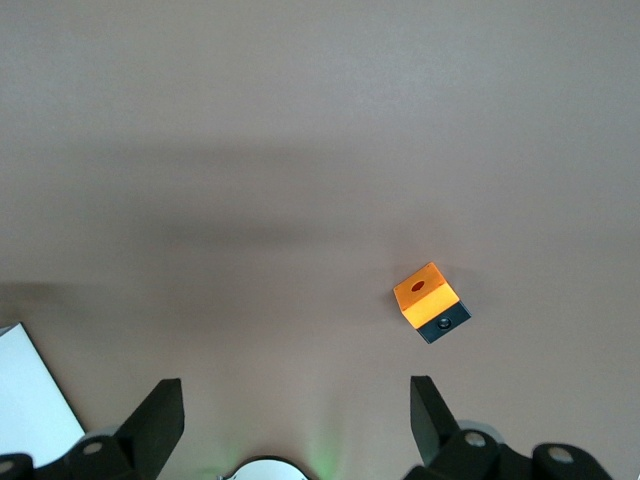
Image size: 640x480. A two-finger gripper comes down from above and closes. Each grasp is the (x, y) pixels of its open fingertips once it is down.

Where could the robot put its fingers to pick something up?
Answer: [[405, 321], [459, 285]]

